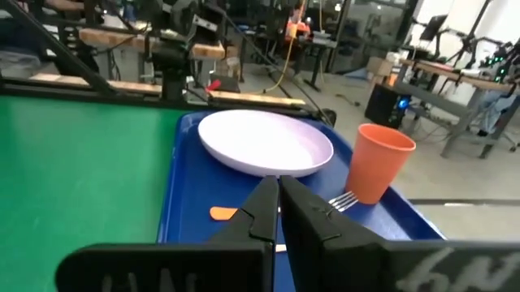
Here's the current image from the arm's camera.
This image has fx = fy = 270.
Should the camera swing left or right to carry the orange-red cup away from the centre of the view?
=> Left.
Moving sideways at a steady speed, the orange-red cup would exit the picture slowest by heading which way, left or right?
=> Left.
